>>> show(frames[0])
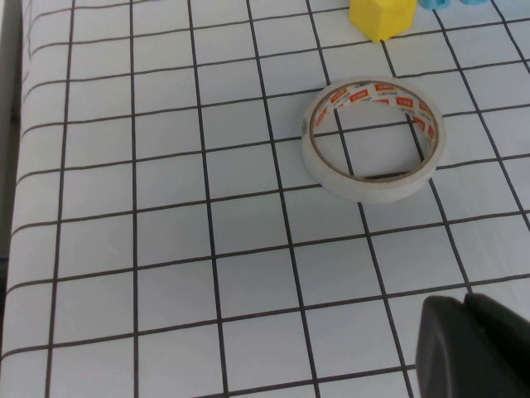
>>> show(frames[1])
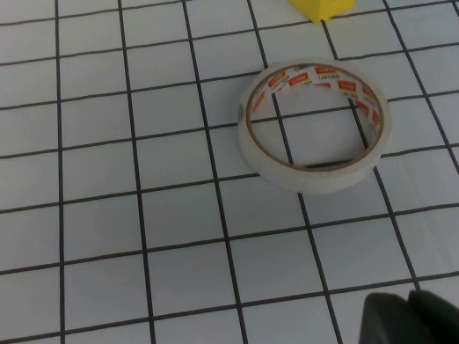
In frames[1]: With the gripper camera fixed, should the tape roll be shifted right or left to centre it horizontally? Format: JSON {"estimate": "left"}
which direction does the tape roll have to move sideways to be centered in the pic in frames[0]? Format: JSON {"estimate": "left"}
